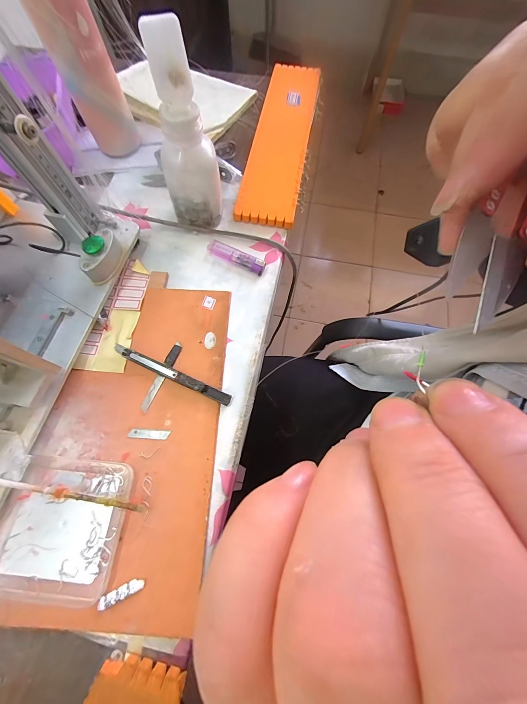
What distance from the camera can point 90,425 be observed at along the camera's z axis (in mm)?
281

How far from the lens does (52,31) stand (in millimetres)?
287

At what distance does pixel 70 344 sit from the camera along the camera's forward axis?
290mm

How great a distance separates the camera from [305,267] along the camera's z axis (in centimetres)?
114.7

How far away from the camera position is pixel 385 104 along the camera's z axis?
1.454 metres

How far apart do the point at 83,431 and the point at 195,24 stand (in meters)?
1.610

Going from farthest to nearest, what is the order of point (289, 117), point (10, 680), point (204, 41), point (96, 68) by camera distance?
point (204, 41) > point (289, 117) > point (96, 68) > point (10, 680)

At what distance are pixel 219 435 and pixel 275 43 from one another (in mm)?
1736

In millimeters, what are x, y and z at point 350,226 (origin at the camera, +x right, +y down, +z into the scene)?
(405, -583, 1286)

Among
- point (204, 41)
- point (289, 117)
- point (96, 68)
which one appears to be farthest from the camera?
point (204, 41)

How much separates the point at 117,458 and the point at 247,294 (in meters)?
0.222

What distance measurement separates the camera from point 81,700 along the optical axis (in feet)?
0.698

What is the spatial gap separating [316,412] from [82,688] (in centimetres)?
32.5

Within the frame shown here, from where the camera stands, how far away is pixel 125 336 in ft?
1.025

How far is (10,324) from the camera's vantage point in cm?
30.0

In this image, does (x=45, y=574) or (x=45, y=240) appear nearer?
(x=45, y=574)

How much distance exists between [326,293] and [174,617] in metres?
1.043

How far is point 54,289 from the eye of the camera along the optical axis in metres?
0.314

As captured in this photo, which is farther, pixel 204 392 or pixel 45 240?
pixel 45 240

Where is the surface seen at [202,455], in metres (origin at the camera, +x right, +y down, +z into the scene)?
(-0.060, 0.101, 0.271)

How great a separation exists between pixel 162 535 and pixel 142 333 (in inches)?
7.97

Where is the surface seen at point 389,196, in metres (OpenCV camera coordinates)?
(0.577, -0.716, 1.274)

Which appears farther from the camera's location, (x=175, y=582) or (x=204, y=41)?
(x=204, y=41)
